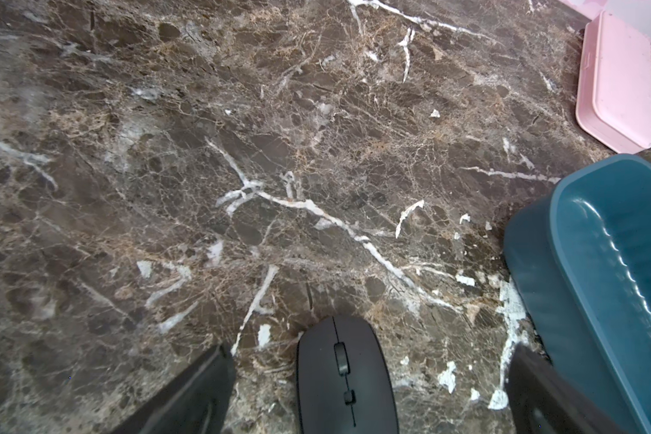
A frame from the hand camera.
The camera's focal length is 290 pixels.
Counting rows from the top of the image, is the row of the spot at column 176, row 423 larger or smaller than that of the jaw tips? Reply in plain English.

The row number is larger for the spot at column 176, row 423.

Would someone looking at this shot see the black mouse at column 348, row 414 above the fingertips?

No.

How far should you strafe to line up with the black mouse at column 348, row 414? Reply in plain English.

0.5 inches left to line up with the black mouse.

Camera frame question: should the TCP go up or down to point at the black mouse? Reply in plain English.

Needs to go down.

